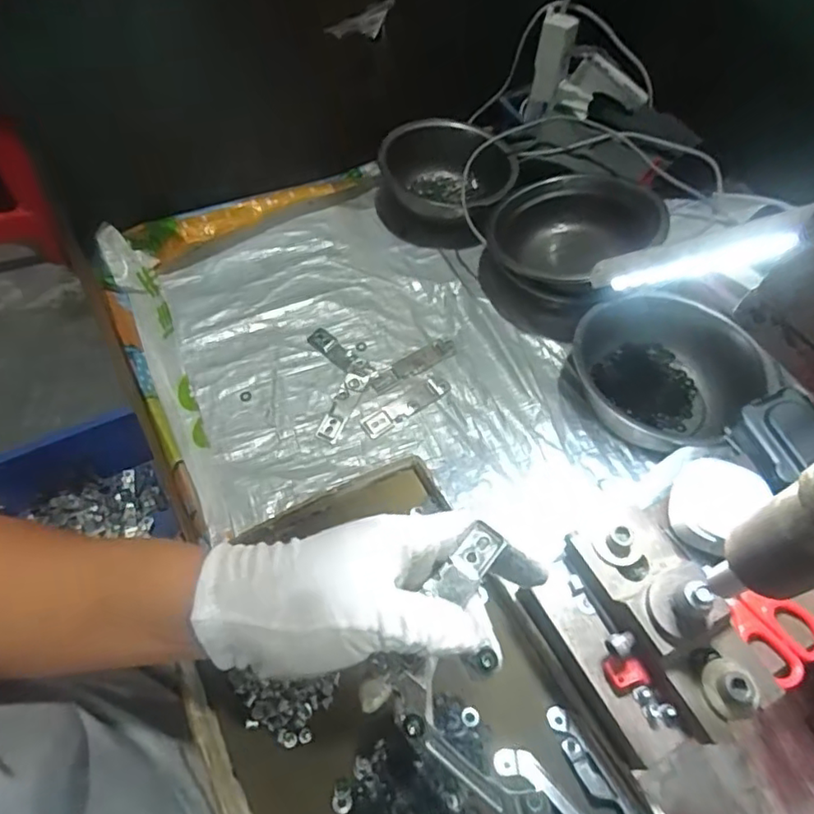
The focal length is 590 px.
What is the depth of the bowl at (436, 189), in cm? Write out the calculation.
Endpoints: (379, 170), (519, 170)
Real span: about 15.3 cm
Span in the image = 519 - 379 = 140 px
Depth = focal length * real span / span in the image = 590 * 15.3 / 140 = 64.5 cm
